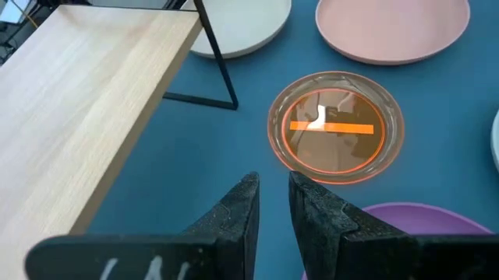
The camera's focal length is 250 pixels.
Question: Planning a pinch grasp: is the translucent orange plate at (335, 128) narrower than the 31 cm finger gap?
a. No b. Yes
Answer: b.

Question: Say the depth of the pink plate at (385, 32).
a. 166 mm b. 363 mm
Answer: b.

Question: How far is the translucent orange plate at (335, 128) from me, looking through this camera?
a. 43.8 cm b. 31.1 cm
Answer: b.

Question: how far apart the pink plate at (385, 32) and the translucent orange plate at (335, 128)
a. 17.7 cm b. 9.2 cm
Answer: a.

